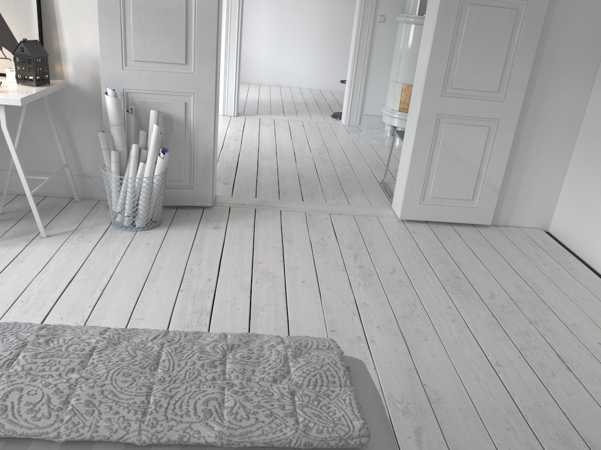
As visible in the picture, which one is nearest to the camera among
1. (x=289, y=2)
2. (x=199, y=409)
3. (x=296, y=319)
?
(x=199, y=409)

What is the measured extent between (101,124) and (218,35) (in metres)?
0.94

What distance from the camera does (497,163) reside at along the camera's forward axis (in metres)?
3.52

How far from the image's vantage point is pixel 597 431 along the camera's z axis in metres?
1.91

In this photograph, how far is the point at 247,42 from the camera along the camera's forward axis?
8660 millimetres

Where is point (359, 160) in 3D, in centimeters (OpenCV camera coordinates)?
(57, -60, 504)

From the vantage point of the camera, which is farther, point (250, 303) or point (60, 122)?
point (60, 122)

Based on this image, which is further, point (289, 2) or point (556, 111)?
point (289, 2)

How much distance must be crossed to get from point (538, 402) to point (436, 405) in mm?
425

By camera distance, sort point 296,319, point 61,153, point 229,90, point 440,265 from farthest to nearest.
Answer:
point 229,90, point 61,153, point 440,265, point 296,319

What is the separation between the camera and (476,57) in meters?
3.23

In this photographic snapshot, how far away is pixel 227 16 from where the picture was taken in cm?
591

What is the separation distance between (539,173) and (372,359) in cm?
219

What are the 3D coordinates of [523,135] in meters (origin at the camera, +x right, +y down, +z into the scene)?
(1.51, -0.59, 3.52)

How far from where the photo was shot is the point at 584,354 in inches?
93.0

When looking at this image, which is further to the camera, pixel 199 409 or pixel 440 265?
pixel 440 265

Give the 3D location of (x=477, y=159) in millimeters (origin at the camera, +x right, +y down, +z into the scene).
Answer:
(1190, -428, 3500)

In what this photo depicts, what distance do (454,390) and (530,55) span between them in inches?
88.5

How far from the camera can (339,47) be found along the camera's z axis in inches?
346

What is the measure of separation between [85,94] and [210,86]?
79 centimetres

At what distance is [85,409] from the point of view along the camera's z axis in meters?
0.98

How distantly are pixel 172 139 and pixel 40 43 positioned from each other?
3.02 ft

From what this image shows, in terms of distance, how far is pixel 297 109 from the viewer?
7.18m
